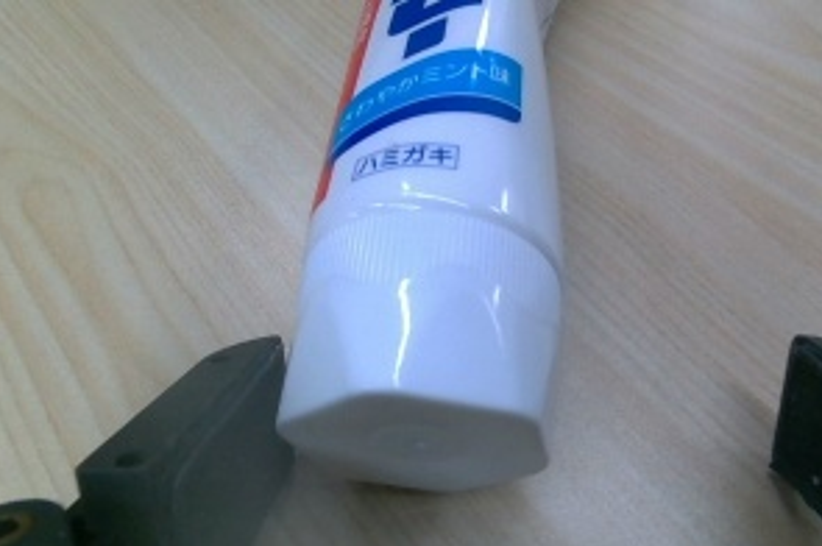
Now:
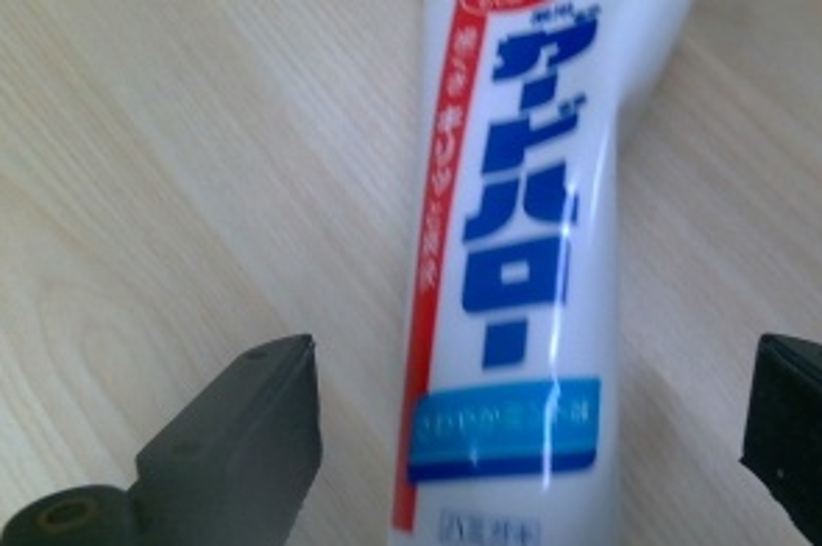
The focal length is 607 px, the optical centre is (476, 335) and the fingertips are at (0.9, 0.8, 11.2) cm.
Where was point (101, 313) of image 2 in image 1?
[51, 171]
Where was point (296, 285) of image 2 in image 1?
[245, 142]
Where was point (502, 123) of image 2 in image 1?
out of view
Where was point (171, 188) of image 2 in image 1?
[141, 82]
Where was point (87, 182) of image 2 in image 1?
[64, 81]
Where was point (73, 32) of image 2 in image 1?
out of view
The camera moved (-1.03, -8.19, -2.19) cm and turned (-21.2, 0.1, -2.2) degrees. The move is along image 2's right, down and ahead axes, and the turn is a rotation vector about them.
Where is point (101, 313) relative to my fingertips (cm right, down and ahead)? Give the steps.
Same point in image 1: (51, 171)
Lens distortion: small
Without the rotation = (51, 171) rotated by (21.2, -0.1, 2.2) degrees = (-25, -133)
Shift in y = -133 − 313 = -446 px
Pixels from centre = -133 − 335 = -468 px
Depth = (focal length × move down − pixels from centre × move ahead) ÷ shift = (607 × (-8.19) − (-468) × (-2.19)) ÷ (-446) = (-4971.33 − 1024.92) ÷ (-446) = -5996.25 ÷ (-446) = 13.4 cm
Right of the camera = (x − centre x) × depth ÷ focal length = (101 − 476) × 13.4 ÷ 607 = -8.3 cm
Down from the camera = (y − centre y) × depth ÷ focal length = (313 − 335) × 13.4 ÷ 607 = -0.5 cm
From the fingertips = (right, down, depth) − fingertips = (-8.3, -0.5, 13.4) − (0.9, 0.8, 11.2) = (-9.2, -1.3, 2.2) cm
If I closed now, would that point be between the fingertips? no
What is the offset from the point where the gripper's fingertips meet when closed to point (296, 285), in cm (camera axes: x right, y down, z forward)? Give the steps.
Same point in image 1: (245, 142)
Lens distortion: small
Without the rotation = (245, 142) rotated by (21.2, -0.1, 2.2) degrees = (205, -166)
Shift in y = -166 − 285 = -451 px
Pixels from centre = -166 − 335 = -501 px
Depth = (focal length × move down − pixels from centre × move ahead) ÷ shift = (607 × (-8.19) − (-501) × (-2.19)) ÷ (-451) = (-4971.33 − 1097.19) ÷ (-451) = -6068.52 ÷ (-451) = 13.5 cm
Right of the camera = (x − centre x) × depth ÷ focal length = (296 − 476) × 13.5 ÷ 607 = -4.0 cm
Down from the camera = (y − centre y) × depth ÷ focal length = (285 − 335) × 13.5 ÷ 607 = -1.1 cm
From the fingertips = (right, down, depth) − fingertips = (-4.0, -1.1, 13.5) − (0.9, 0.8, 11.2) = (-4.9, -1.9, 2.3) cm
If I closed now, would that point be between the fingertips? no
